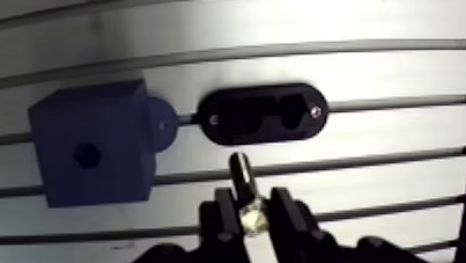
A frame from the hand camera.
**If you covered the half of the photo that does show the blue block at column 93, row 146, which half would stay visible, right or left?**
right

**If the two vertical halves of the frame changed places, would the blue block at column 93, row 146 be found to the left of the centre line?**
no

